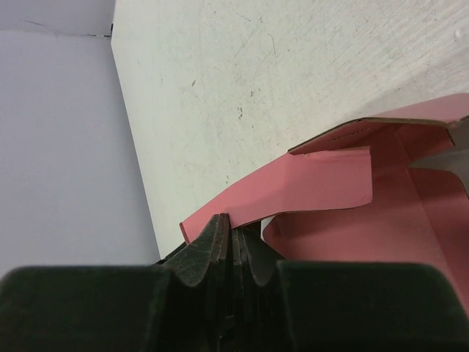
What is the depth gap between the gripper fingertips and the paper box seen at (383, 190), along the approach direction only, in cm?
1.2
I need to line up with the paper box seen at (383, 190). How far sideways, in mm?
right 84
